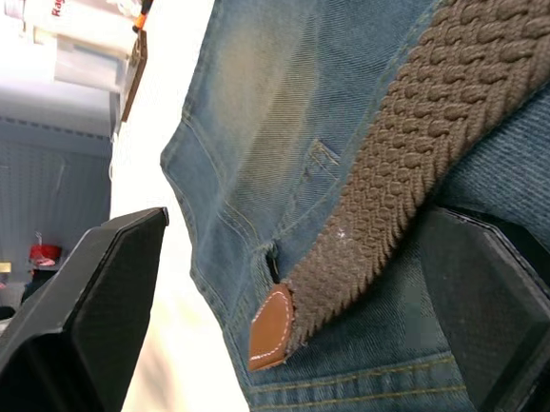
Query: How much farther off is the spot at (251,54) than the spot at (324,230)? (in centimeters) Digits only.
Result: 13.2
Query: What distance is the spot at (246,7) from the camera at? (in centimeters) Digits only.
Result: 27.5
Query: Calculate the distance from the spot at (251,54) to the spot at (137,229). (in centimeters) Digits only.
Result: 21.2
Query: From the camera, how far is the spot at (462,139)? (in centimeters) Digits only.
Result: 8.5
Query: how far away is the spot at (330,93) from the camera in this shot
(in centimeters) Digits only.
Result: 16.6
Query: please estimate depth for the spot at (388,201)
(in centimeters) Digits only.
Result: 10.2
